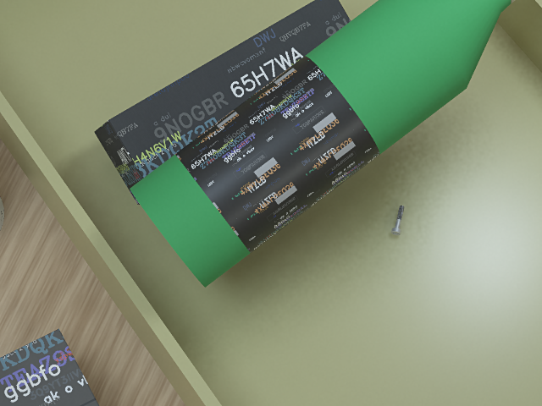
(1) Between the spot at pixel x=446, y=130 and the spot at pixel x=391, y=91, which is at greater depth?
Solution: the spot at pixel x=446, y=130
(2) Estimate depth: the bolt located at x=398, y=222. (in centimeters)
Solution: That's 119 centimeters.
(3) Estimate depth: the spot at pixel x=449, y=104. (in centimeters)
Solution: 124 centimeters, roughly.
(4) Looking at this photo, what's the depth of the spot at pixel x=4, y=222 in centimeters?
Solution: Roughly 119 centimeters from the viewpoint.
